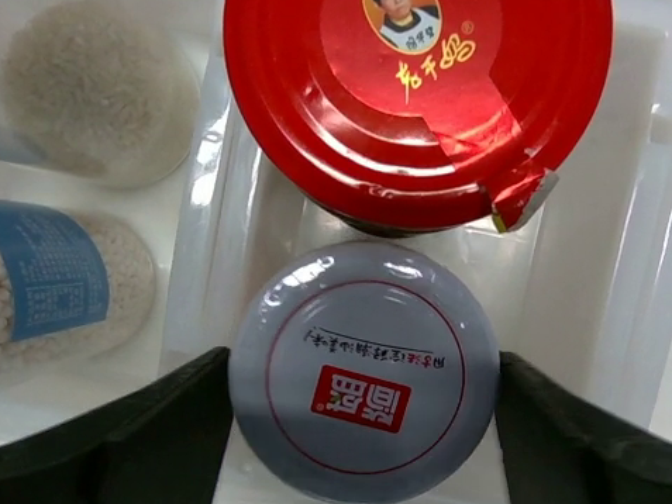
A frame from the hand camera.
L/R of the small jar at (44,283) w.r.t. gripper - Left.
forward gap from fingertips along the gripper's pointing direction to the small jar at (44,283) - 0.019 meters.
end effector tip to the silver lid at (366,356) distance - 0.016 meters.
the red lid at (419,89) left/right of gripper - Right.
